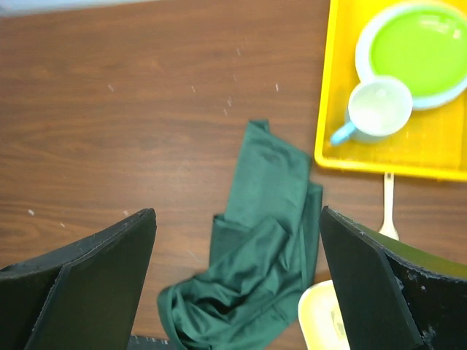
What distance along the pointing axis separates the jaws from the green cloth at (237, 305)? No need to be exact. Spell it out. seven centimetres
how much do we shift the wrist sideways to center the fingers on the spoon at (390, 230)
No need to be exact. Spell it out. twenty-five centimetres to the right
How far ahead of your fingertips is the spoon at (390, 230), counting only the way the gripper faces? No need to be exact. Spell it out. fifteen centimetres
